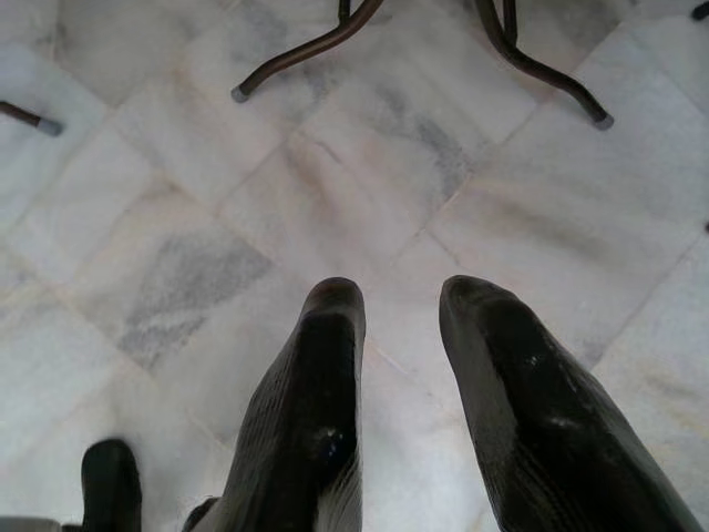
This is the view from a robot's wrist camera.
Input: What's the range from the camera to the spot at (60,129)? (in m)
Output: 0.806 meters.
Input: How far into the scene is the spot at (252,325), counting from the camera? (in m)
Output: 0.681 meters.
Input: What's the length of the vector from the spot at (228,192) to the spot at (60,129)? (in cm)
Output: 35.0 centimeters.
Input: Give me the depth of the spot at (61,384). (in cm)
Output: 66.6 centimeters.
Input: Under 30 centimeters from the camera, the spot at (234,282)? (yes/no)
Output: No.
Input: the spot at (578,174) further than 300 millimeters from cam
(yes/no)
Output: Yes.
